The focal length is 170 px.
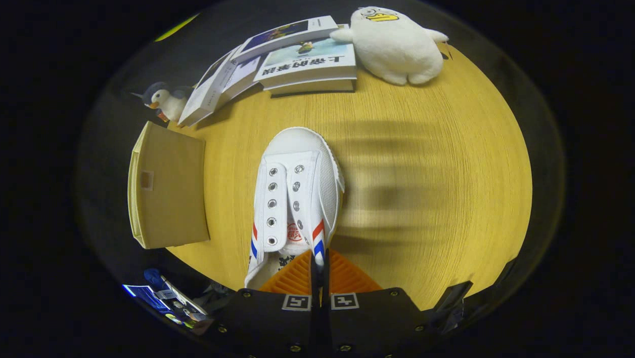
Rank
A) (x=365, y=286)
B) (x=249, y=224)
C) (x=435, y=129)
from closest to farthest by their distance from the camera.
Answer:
1. (x=365, y=286)
2. (x=435, y=129)
3. (x=249, y=224)

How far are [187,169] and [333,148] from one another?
0.31 meters

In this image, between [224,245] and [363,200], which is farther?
[224,245]

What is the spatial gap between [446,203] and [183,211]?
0.47 m

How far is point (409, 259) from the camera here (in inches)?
7.46

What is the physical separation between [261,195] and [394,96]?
9.86 inches

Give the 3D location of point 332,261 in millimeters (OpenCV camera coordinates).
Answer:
(11, 72, 113)

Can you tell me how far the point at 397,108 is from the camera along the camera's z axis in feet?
0.69

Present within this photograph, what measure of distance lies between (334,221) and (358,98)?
0.21m

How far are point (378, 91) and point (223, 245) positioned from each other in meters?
0.45

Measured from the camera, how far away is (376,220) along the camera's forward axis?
21.0 centimetres

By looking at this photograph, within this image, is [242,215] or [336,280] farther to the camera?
[242,215]

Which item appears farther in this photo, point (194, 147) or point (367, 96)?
point (194, 147)

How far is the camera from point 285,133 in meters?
0.16

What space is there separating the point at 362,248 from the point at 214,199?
30.0 centimetres

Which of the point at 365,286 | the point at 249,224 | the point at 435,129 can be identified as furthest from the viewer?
the point at 249,224

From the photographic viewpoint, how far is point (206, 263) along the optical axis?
0.31 meters

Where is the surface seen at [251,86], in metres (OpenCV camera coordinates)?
(-0.149, -0.239, 0.298)

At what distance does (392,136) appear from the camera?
0.21m

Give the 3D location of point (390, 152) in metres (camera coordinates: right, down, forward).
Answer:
(0.100, -0.043, 0.212)

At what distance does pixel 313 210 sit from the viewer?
126mm

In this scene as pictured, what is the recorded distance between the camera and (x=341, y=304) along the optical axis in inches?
2.19

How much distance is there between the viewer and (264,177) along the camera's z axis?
0.488 feet
